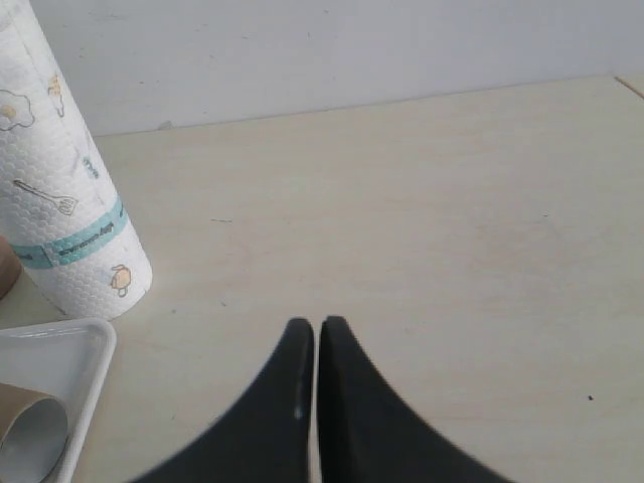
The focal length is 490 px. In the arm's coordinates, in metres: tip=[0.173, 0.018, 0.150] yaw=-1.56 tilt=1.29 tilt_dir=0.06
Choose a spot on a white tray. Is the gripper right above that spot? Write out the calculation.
White tray: at (58, 359)
Going straight down, the gripper lands: below the image
Offset right in the image ~ -0.218 m
Offset up in the image ~ 0.158 m
Image right, in the arm's axes = (cos(yaw), sin(yaw)) = (cos(-1.56), sin(-1.56)) = (0.011, -1.000)
Image up, in the arm's axes = (-sin(yaw), cos(yaw)) = (1.000, 0.011)
Move = offset right * image right + offset up * image up = -0.218 * (0.011, -1.000) + 0.158 * (1.000, 0.011) = (0.156, 0.220) m
Target = tip + move = (0.173, 0.018) + (0.156, 0.220) = (0.329, 0.238) m
Distance to move = sqrt(0.156**2 + 0.220**2) = 0.270 m
Lined up (within 0.02 m)? 0.270 >= 0.02, so no
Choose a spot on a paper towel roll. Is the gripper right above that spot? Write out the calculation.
Paper towel roll: at (65, 225)
Going straight down, the gripper lands: below the image
Offset right in the image ~ -0.186 m
Offset up in the image ~ 0.196 m
Image right, in the arm's axes = (cos(yaw), sin(yaw)) = (cos(-1.56), sin(-1.56)) = (0.011, -1.000)
Image up, in the arm's axes = (-sin(yaw), cos(yaw)) = (1.000, 0.011)
Move = offset right * image right + offset up * image up = -0.186 * (0.011, -1.000) + 0.196 * (1.000, 0.011) = (0.194, 0.188) m
Target = tip + move = (0.173, 0.018) + (0.194, 0.188) = (0.367, 0.206) m
Distance to move = sqrt(0.194**2 + 0.188**2) = 0.270 m
Lined up (within 0.02 m)? 0.270 >= 0.02, so no
